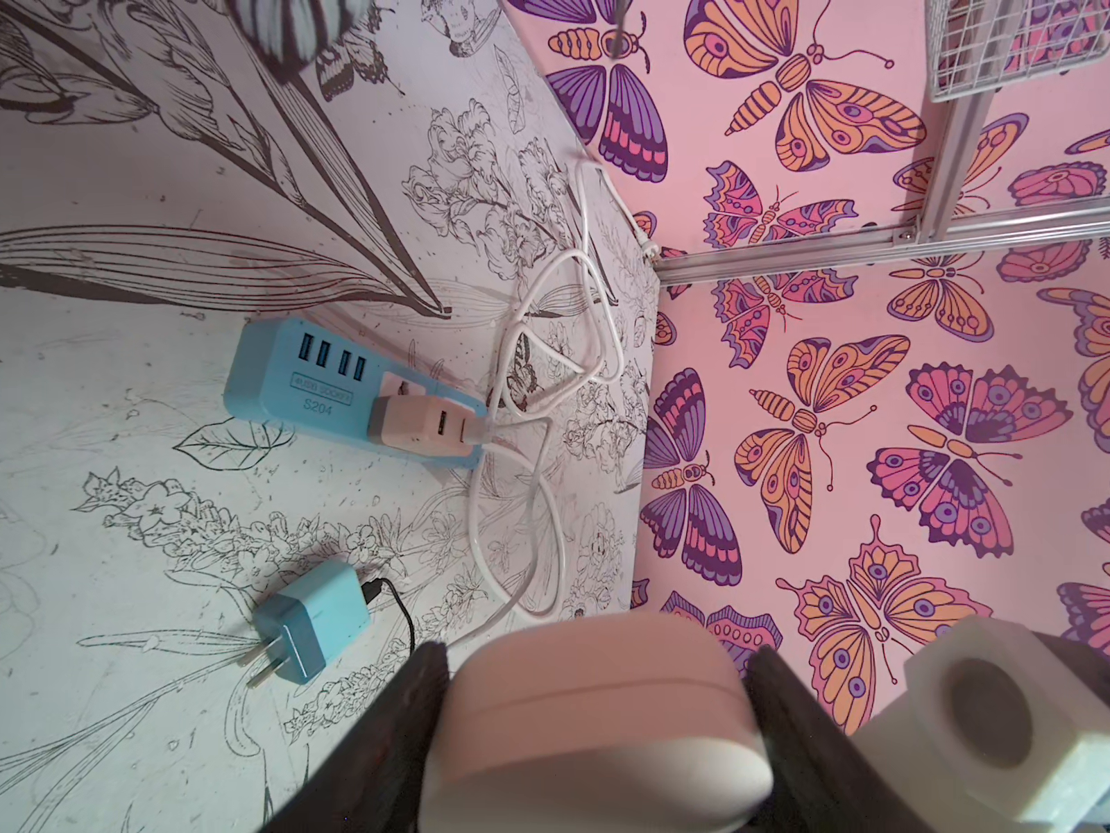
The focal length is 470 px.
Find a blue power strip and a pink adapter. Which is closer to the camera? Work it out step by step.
Blue power strip: at (292, 375), depth ≈ 22.9 cm
Pink adapter: at (424, 426), depth ≈ 25.9 cm
Comparison: 22.9 < 25.9
Closer to the camera: blue power strip
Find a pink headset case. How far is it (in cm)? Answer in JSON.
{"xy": [596, 715], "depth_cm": 7.5}
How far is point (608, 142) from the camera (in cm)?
58.9
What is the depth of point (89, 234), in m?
0.187
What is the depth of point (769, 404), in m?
0.728
